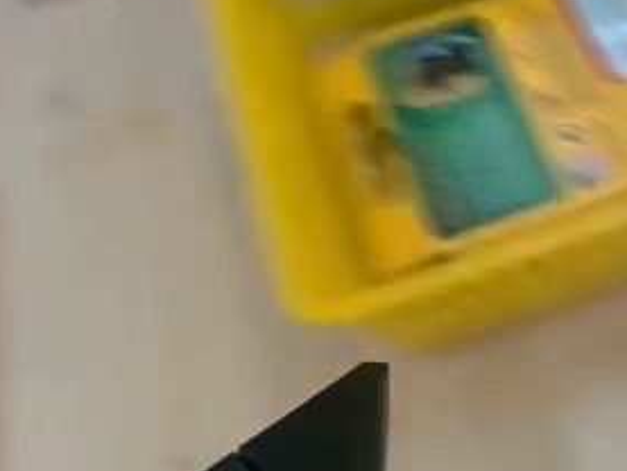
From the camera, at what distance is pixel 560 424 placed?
167 millimetres

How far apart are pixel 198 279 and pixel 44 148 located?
7.6 centimetres

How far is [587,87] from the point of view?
181 millimetres

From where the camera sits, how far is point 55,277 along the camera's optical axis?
0.742ft

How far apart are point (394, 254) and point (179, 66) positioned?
0.117 meters

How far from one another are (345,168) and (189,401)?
72mm

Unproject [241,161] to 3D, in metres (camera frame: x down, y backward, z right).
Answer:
(-0.022, -0.230, -0.021)

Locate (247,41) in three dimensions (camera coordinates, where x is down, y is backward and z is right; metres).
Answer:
(-0.045, -0.179, -0.014)

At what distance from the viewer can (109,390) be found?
0.204m

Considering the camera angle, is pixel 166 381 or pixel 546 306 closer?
pixel 546 306

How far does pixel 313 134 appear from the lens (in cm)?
19.4

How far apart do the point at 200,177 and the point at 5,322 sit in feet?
0.220

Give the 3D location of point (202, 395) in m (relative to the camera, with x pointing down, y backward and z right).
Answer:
(0.041, -0.196, -0.028)

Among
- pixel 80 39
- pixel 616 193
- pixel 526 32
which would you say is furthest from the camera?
pixel 80 39

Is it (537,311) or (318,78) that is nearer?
(537,311)

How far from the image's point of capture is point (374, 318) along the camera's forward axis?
13.6 cm

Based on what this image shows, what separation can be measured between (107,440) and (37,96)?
125mm

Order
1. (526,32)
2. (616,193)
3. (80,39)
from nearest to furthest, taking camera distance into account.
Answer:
(616,193), (526,32), (80,39)

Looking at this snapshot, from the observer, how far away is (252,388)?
19.3 centimetres

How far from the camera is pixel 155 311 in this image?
212 mm

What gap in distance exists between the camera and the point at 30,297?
225 mm

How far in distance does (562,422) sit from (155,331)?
0.111 m

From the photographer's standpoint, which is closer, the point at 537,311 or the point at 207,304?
the point at 537,311
